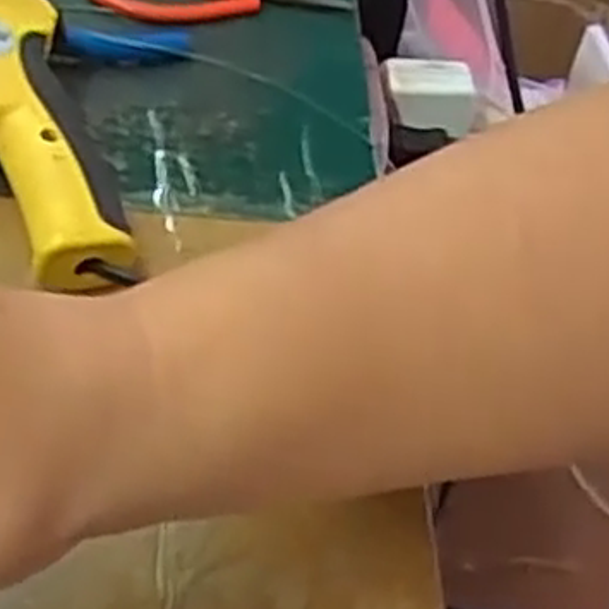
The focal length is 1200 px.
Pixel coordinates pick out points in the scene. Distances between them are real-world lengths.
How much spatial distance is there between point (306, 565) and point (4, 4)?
0.224 m

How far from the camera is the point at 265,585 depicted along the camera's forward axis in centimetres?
32.3

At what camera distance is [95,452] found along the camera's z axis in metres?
0.225

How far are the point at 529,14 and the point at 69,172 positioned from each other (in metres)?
0.807

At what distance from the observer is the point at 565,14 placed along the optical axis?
110.4 cm

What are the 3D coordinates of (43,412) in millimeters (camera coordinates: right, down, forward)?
(-48, 20, 219)

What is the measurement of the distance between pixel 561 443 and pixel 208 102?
0.210m

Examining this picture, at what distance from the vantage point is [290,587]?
324 mm

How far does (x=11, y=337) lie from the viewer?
0.221 metres

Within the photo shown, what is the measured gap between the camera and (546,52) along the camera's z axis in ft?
3.703

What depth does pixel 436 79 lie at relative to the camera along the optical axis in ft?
1.947

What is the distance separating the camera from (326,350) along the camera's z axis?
266 mm

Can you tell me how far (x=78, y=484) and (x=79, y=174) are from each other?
173 mm

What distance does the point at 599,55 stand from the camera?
1046mm

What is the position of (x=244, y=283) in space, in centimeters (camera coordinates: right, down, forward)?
(-1.3, -0.5, 26.1)

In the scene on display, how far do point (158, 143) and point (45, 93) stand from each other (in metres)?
0.056

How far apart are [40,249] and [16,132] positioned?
5.1 cm

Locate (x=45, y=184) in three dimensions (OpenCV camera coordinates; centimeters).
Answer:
(-8.2, -3.8, 37.5)
